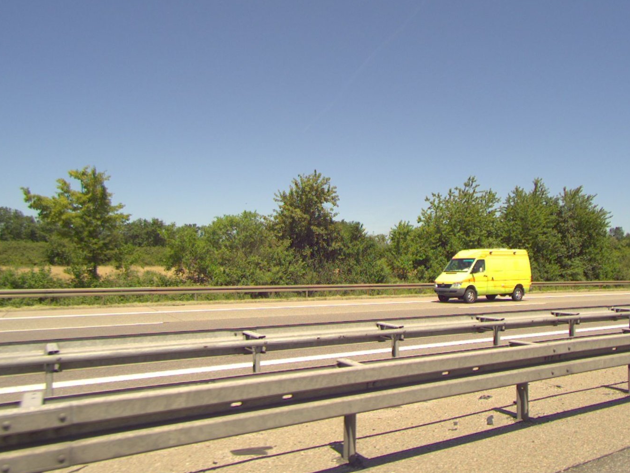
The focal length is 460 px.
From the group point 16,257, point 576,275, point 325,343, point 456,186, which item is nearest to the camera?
point 325,343

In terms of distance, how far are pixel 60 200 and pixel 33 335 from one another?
13728 mm

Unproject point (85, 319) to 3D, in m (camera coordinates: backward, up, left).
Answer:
(-13.52, -2.30, 6.66)

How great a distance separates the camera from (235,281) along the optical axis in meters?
25.5

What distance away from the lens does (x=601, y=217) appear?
138ft

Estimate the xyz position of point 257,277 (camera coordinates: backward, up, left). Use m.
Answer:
(-25.67, -2.21, 3.17)

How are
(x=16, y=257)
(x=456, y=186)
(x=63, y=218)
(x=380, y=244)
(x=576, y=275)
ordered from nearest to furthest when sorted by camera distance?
1. (x=16, y=257)
2. (x=63, y=218)
3. (x=380, y=244)
4. (x=456, y=186)
5. (x=576, y=275)

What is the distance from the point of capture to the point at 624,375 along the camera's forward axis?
210 inches

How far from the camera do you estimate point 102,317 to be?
1411cm

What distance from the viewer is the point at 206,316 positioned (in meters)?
14.1

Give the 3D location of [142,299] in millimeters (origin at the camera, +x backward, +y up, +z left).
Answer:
(-22428, -2901, 8315)

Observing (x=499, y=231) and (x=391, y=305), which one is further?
(x=499, y=231)

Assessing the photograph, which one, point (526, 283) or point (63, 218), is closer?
point (63, 218)

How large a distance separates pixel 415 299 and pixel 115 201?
55.1 feet

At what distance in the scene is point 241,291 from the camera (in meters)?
25.5

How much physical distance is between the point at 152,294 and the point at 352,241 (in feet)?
43.0

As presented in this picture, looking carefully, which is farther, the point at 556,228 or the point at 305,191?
the point at 556,228

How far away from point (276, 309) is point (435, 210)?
2069cm

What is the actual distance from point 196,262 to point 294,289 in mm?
5681

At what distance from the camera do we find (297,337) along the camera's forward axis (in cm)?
534

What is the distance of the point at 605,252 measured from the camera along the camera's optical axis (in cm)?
4351

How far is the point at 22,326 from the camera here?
38.5 ft

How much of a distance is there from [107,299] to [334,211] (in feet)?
45.9
